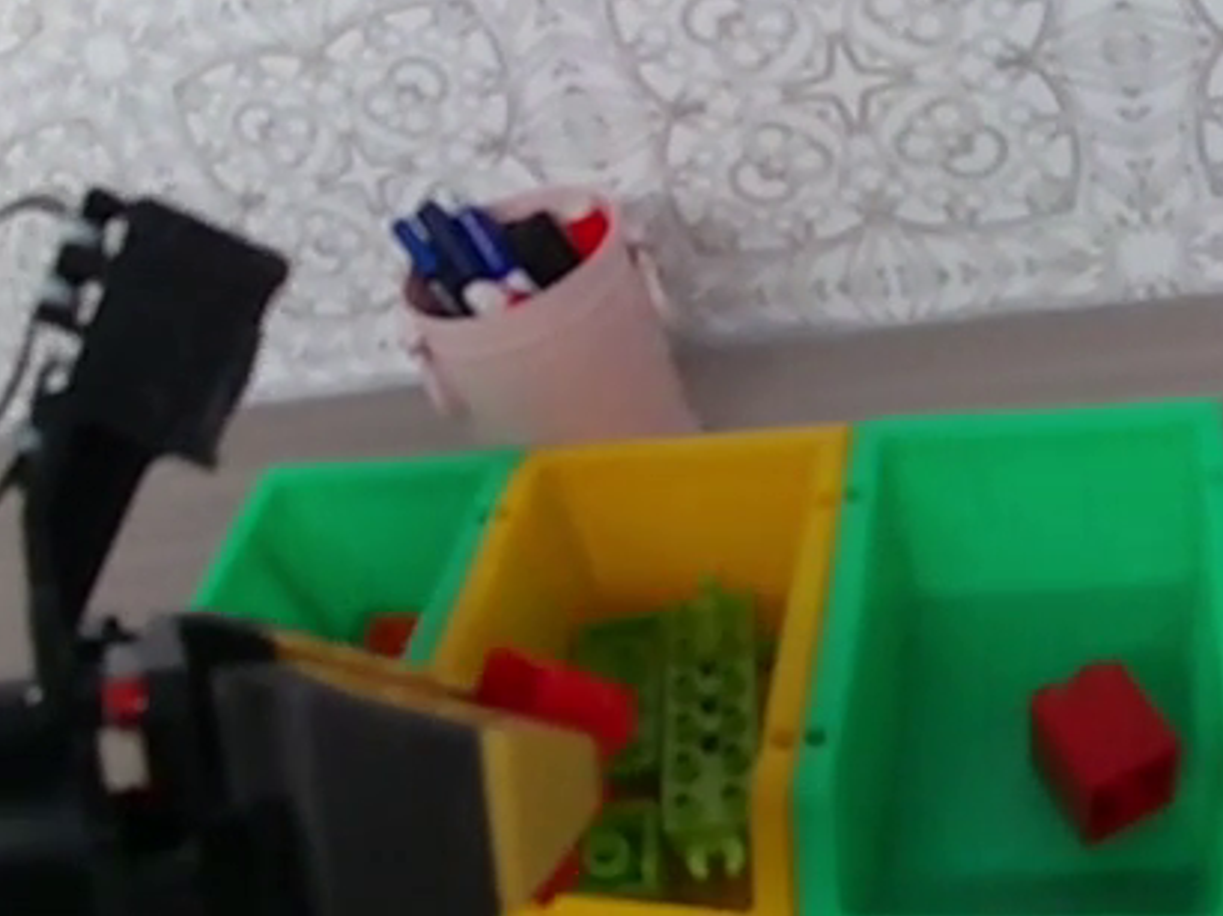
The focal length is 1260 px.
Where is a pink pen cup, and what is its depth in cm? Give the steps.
Pixel: (568, 368)
Endpoints: (420, 367), (660, 297)
Size in pixels = √((660 - 420)² + (367 - 297)²) = 250 px
True size ≈ 9.8 cm
Distance from the camera = focal length · true size / size in pixels = 1260 · 9.8 / 250 = 49.4 cm
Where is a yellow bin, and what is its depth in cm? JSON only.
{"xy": [610, 529], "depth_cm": 44.6}
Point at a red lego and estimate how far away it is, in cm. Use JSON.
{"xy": [1105, 750], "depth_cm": 33.8}
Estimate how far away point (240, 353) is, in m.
0.206
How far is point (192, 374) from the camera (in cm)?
20.0
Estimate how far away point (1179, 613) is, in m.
0.404
